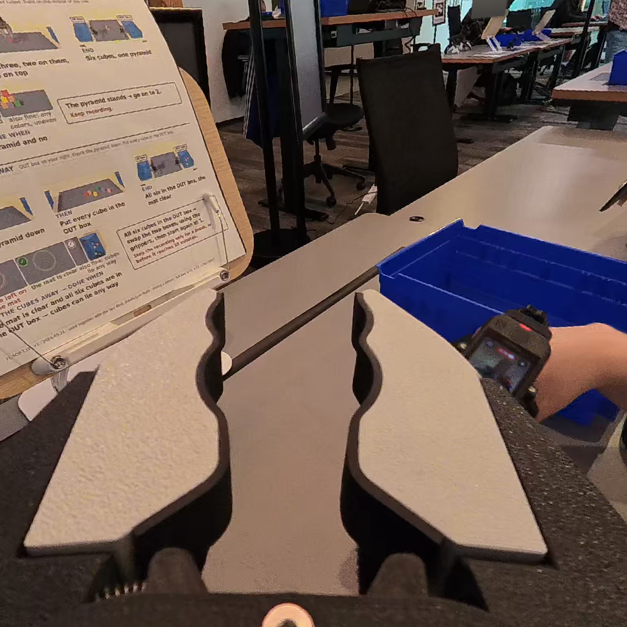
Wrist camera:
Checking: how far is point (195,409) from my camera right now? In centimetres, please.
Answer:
Around 8.3 cm.
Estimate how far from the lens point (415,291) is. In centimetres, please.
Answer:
Around 55.3 cm.
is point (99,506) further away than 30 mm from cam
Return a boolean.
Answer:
True
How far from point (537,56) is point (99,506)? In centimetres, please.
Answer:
Around 631.7 cm.
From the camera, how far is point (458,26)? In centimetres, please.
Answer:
Around 461.3 cm.
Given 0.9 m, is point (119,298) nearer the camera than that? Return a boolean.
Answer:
True
